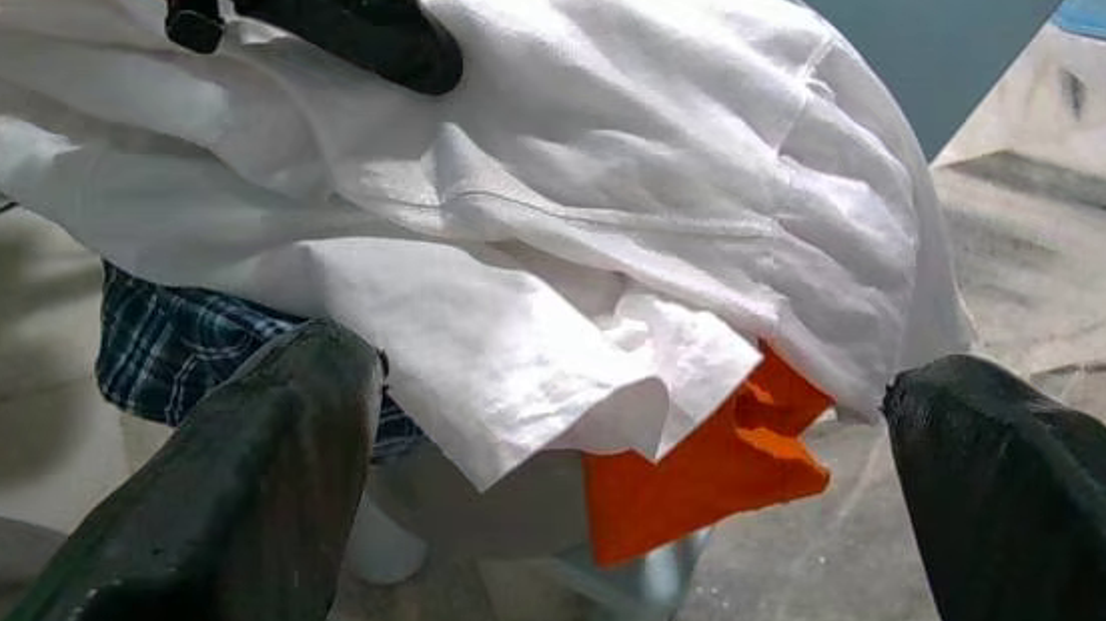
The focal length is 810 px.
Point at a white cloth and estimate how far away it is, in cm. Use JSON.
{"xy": [668, 177], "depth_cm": 27.8}
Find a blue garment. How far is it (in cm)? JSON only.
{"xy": [173, 343], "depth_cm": 28.5}
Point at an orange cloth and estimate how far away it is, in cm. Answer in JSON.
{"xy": [744, 463], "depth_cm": 30.3}
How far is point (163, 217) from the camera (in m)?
0.261
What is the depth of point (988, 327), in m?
1.017
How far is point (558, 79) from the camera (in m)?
0.274
